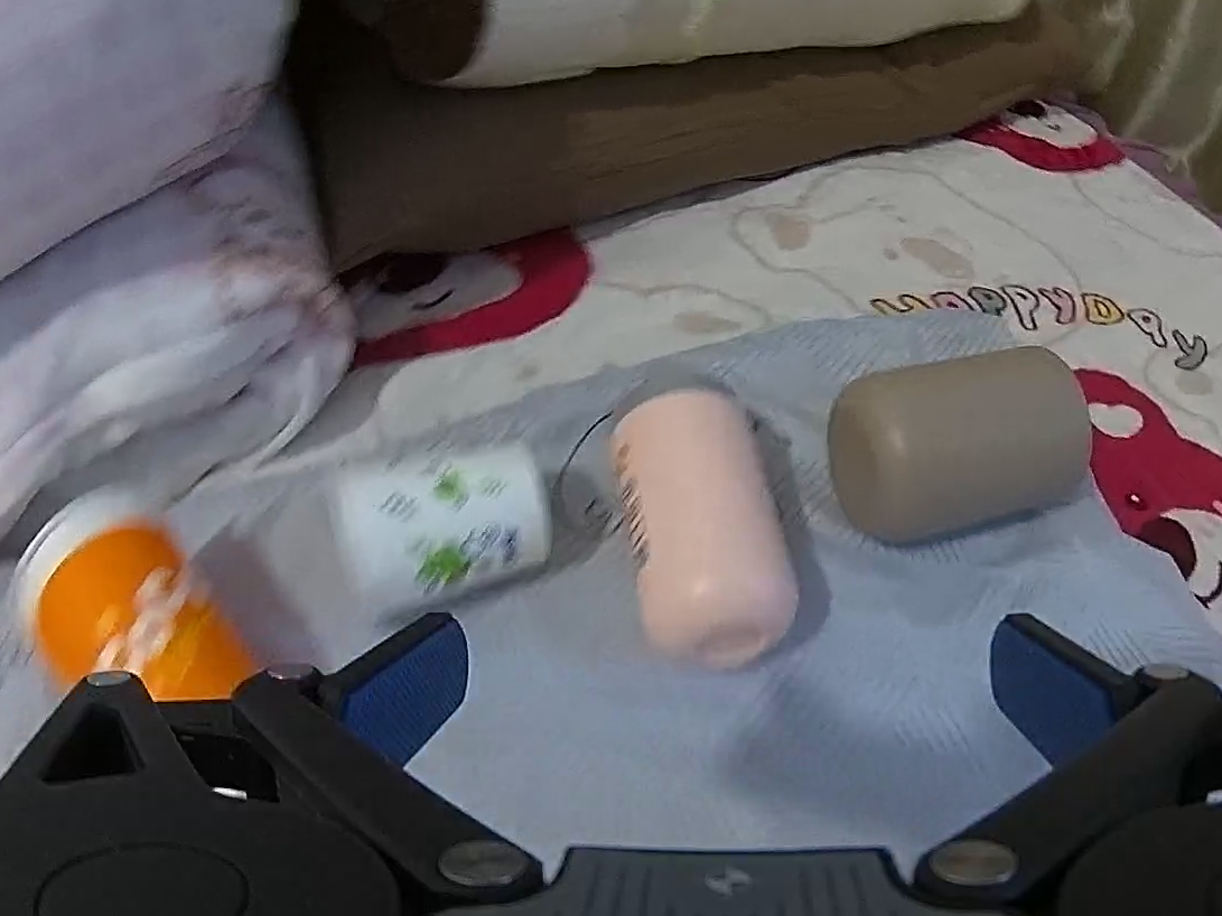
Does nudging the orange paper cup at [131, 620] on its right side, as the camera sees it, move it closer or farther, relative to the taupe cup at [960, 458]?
farther
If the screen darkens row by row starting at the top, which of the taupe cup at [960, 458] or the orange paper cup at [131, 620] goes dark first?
the taupe cup
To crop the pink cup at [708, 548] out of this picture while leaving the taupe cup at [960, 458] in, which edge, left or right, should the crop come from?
left
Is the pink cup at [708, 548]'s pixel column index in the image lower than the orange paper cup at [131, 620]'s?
no
